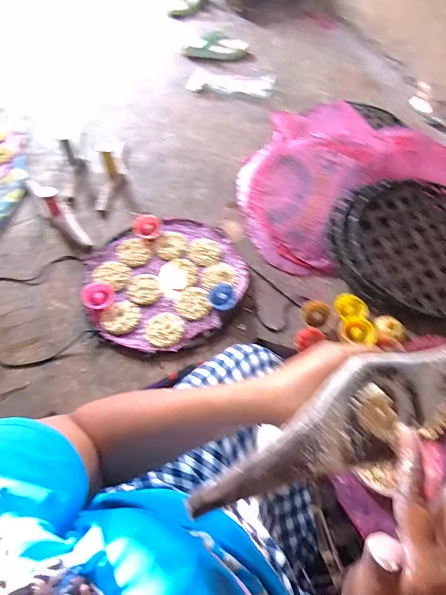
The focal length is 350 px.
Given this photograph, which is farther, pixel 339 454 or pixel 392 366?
pixel 392 366

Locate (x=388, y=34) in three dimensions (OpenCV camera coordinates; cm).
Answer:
(58.4, -92.5, 123.7)

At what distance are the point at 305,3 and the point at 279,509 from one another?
5.925 feet

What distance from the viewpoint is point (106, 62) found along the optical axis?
1.303 meters

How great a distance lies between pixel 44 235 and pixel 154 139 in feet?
1.507

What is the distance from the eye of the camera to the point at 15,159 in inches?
39.05

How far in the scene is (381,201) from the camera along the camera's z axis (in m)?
0.844

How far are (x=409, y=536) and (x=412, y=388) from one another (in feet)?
0.305

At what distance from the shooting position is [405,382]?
254mm

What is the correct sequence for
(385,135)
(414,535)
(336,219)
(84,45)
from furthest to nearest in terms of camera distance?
(84,45) → (385,135) → (336,219) → (414,535)

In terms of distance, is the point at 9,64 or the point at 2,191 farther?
the point at 9,64

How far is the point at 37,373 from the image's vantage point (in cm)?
67.8

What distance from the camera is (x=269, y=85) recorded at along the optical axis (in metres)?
1.183

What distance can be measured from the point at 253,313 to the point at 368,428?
0.532 meters

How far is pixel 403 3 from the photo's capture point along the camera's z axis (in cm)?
112.4

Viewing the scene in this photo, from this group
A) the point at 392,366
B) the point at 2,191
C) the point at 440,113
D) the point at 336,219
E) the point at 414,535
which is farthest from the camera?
the point at 440,113

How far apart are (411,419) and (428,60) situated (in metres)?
1.265

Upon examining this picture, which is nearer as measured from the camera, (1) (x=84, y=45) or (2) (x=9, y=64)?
(2) (x=9, y=64)

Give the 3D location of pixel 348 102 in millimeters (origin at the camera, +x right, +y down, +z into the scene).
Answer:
(409, -636, 1148)

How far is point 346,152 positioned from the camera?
0.918 meters

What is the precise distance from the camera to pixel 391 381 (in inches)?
9.85

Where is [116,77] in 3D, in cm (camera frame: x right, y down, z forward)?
(-38.3, -79.3, 127.0)

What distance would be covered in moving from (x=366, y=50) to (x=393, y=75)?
185 millimetres
